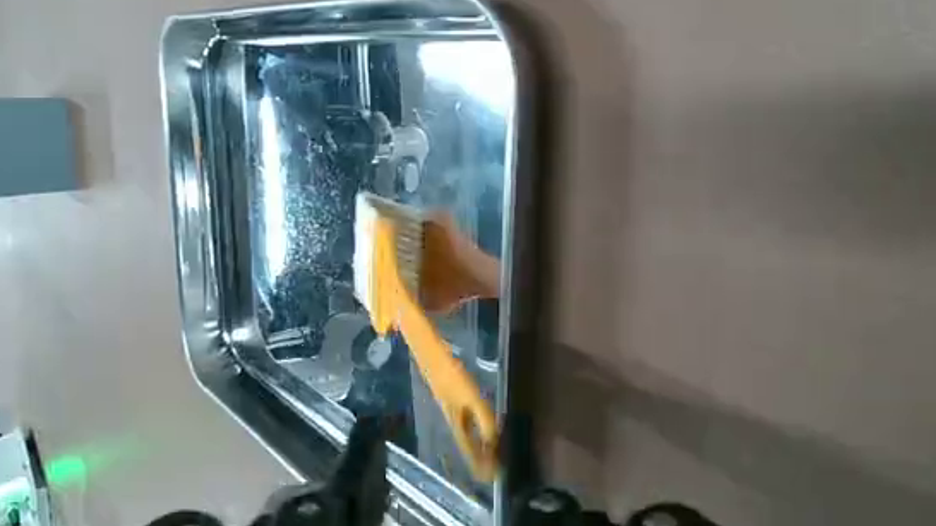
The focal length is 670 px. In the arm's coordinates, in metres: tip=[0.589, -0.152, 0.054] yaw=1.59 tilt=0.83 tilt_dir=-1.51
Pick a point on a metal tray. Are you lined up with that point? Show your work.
Metal tray: pixel (306, 105)
Where the gripper would land if lowered straight down: (483, 425)
Error right in the picture ≈ -0.158 m
Error up in the picture ≈ 0.080 m
Picture right, in the arm's axes = (cos(yaw), sin(yaw)) = (cos(1.59), sin(1.59)) = (-0.019, 1.000)
Picture up, in the arm's axes = (-sin(yaw), cos(yaw)) = (-1.000, -0.019)
Move = error right × picture right + error up × picture up = -0.158 × (-0.019, 1.000) + 0.080 × (-1.000, -0.019) = (-0.077, -0.160) m
Target = tip + move = (0.589, -0.152) + (-0.077, -0.160) = (0.512, -0.312) m
Distance to move = √((-0.077)² + (-0.160)²) = 0.178 m
Lined up (within 0.02 m)? 0.178 ≥ 0.02, so no
